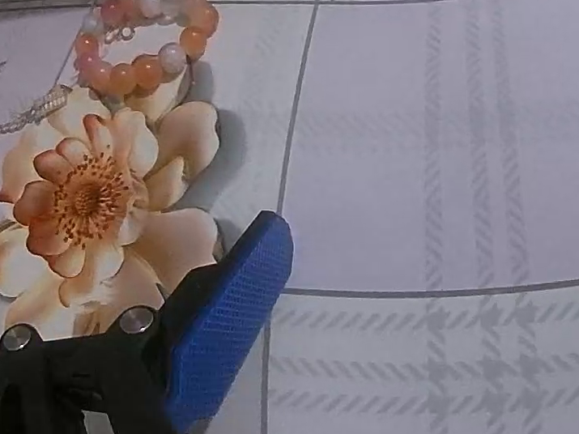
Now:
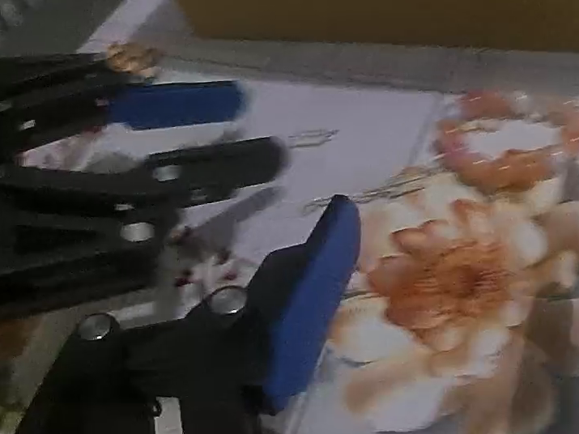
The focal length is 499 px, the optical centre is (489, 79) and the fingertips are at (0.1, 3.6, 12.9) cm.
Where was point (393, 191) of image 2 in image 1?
[38, 113]
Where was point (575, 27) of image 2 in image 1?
out of view
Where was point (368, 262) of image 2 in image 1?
[16, 191]
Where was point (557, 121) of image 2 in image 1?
[185, 19]
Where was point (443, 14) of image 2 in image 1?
out of view
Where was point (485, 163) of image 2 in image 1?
[107, 70]
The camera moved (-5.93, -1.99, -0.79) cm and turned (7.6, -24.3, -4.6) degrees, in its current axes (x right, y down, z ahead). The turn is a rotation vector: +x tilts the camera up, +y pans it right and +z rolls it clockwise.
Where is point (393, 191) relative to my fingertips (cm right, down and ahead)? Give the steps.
In image 1: (38, 113)
Lens distortion: too large to triangulate
Depth ≈ 18.0 cm
Right of the camera ≈ -3.5 cm
Down from the camera ≈ 4.2 cm
Offset = (right, down, depth) - fingertips = (-3.5, 4.2, 18.0) - (0.1, 3.6, 12.9) = (-3.6, 0.6, 5.1) cm
Would closing now pinch that exact spot? no
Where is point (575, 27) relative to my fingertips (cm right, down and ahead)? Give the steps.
In image 1: out of view, so can't triangulate
Depth ≈ 20.6 cm
Right of the camera = (x - centre x) × depth / focal length = (575 - 489) × 20.6 / 499 = 3.6 cm
Down from the camera = (y - centre y) × depth / focal length = (27 - 79) × 20.6 / 499 = -2.1 cm
Offset = (right, down, depth) - fingertips = (3.6, -2.1, 20.6) - (0.1, 3.6, 12.9) = (3.5, -5.7, 7.7) cm
Would closing now pinch that exact spot? no
